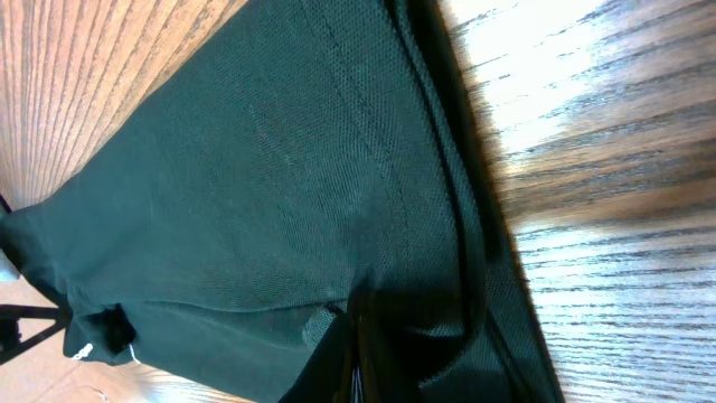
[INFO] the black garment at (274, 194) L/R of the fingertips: left
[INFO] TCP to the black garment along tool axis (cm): 5.3
